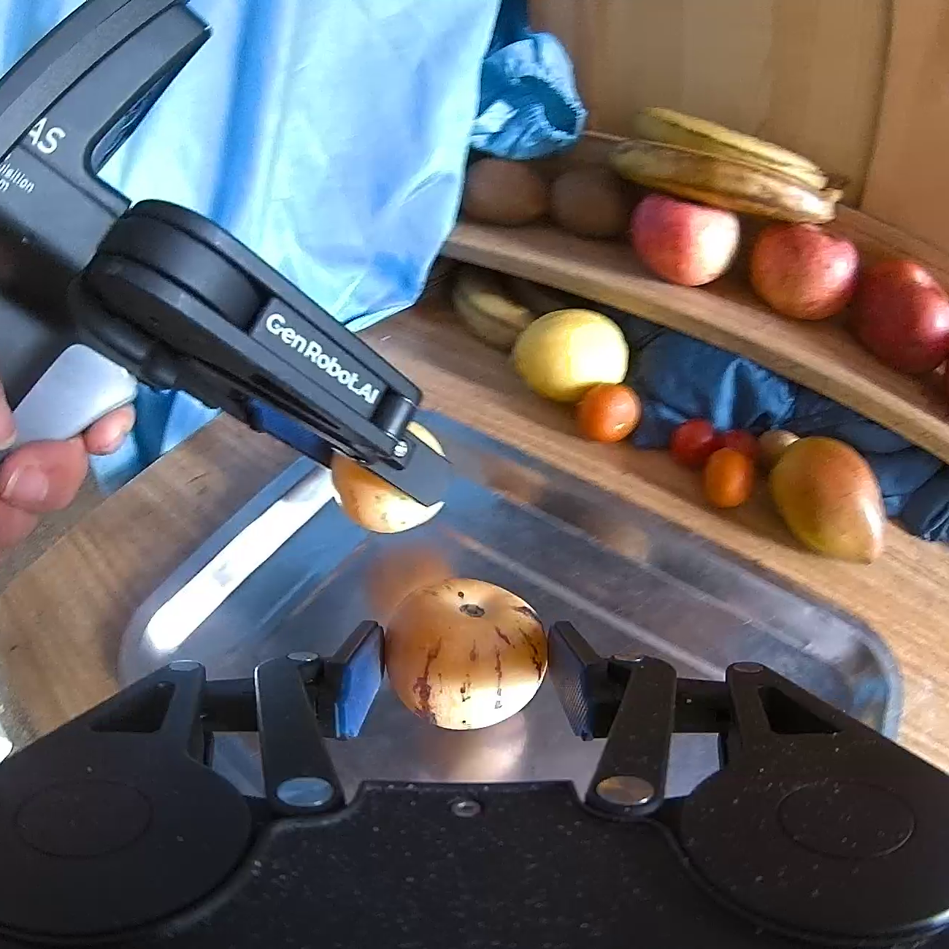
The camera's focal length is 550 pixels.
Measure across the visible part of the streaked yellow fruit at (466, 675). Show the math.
Actual size ≈ 4.0 cm
Edge pixels: (466, 578), (466, 729)
Apparent size = 729 - 578 = 151 px
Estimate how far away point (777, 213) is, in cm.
23.0
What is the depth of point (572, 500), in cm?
25.5
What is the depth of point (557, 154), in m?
0.33
